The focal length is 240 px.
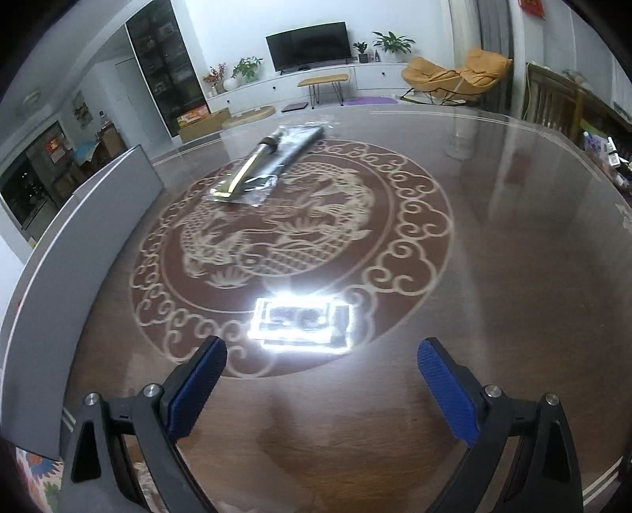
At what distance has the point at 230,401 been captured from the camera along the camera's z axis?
0.463ft

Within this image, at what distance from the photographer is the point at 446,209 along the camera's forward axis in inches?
8.28

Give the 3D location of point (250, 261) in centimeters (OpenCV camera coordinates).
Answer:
(-6.2, -0.8, 21.5)

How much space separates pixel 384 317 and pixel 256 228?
15.6 centimetres

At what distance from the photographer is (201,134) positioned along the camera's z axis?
257.6cm

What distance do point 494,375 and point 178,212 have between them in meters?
0.402

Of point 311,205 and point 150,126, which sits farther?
point 150,126

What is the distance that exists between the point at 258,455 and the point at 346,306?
12.0 cm

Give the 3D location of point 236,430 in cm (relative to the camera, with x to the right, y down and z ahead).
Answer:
(-5.5, 10.6, 12.8)

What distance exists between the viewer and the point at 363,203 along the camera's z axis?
0.768ft

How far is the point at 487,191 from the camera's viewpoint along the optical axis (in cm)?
21.7

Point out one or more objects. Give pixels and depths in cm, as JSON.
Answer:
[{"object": "brown table", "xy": [493, 244], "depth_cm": 17.5}]

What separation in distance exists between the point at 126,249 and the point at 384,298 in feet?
1.216

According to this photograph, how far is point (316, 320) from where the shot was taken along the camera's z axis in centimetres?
16.9

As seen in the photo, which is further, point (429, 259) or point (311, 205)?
point (311, 205)

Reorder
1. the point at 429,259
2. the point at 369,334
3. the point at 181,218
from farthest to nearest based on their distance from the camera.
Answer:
the point at 181,218 > the point at 429,259 > the point at 369,334

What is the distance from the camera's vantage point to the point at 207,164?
39.7 cm

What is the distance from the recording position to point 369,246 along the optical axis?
0.200 m
